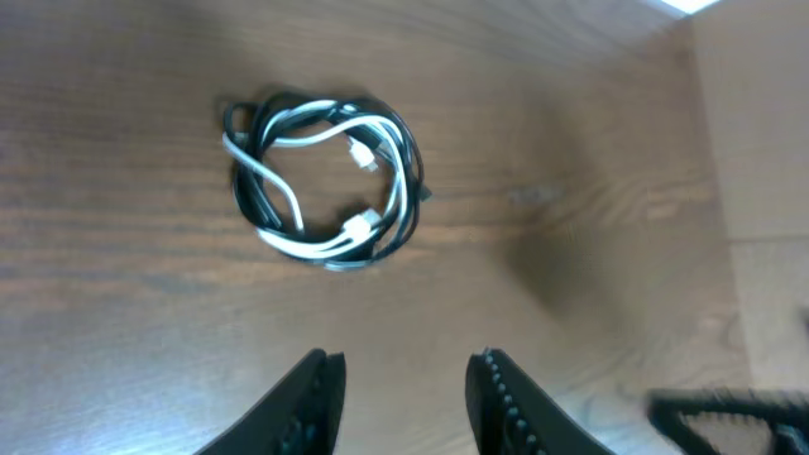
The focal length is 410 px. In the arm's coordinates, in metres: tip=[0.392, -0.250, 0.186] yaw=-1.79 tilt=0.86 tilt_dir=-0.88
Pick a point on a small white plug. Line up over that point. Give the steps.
Small white plug: pixel (360, 152)
Spot straight below the gripper: (222, 330)
Offset right in the picture ≈ 0.087 m
Offset up in the picture ≈ 0.132 m
Picture right, in the arm's axes = (cos(yaw), sin(yaw)) = (cos(-1.79), sin(-1.79)) = (-0.217, -0.976)
Picture up, in the arm's axes = (-sin(yaw), cos(yaw)) = (0.976, -0.217)
Move = offset right × picture right + offset up × picture up = 0.087 × (-0.217, -0.976) + 0.132 × (0.976, -0.217) = (0.110, -0.114) m
Goal = tip + move = (0.392, -0.250) + (0.110, -0.114) = (0.502, -0.364) m
Distance to move = √(0.110² + (-0.114)²) = 0.158 m
Lined up before the move (within 0.02 m)? 0.158 ≥ 0.02, so no
